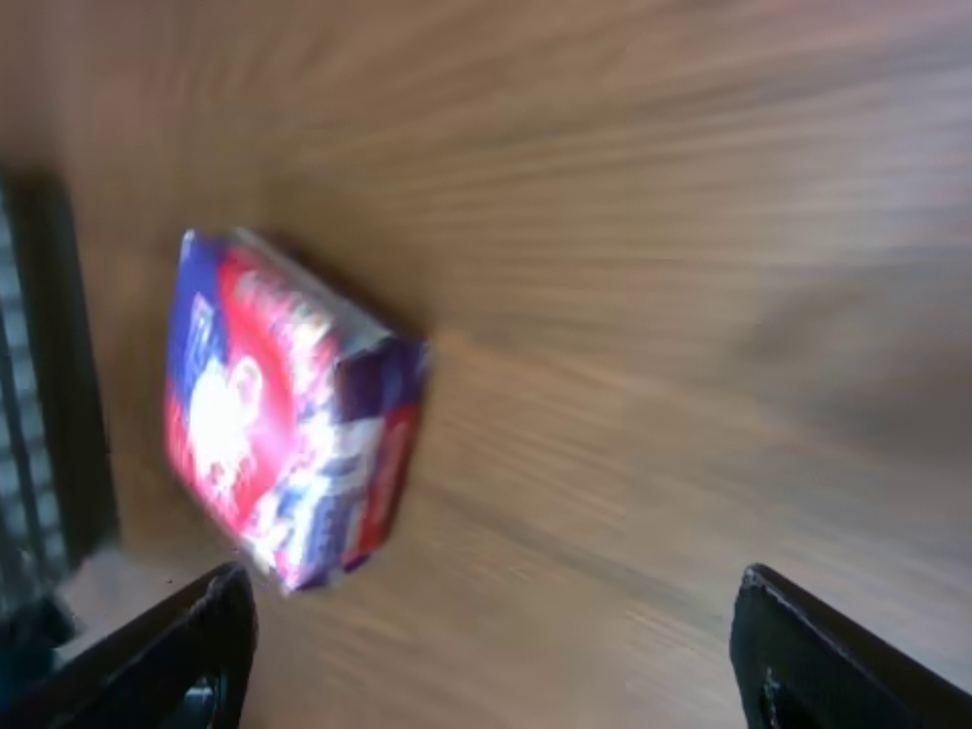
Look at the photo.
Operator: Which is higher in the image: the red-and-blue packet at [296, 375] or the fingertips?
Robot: The red-and-blue packet at [296, 375] is higher in the image.
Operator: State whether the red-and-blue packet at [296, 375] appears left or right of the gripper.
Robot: The lateral correction needed for the red-and-blue packet at [296, 375] is to the left.
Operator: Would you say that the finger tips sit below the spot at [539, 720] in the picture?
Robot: No.
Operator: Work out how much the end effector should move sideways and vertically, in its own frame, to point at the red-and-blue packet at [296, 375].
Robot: The in-plane displacement from the gripper axis to the red-and-blue packet at [296, 375] amounts to 0.076 m left and 0.040 m down.
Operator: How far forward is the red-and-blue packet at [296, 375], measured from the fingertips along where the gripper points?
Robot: Projected onto the approach axis, the distance from the fingertips to the red-and-blue packet at [296, 375] comes to 0.157 m.
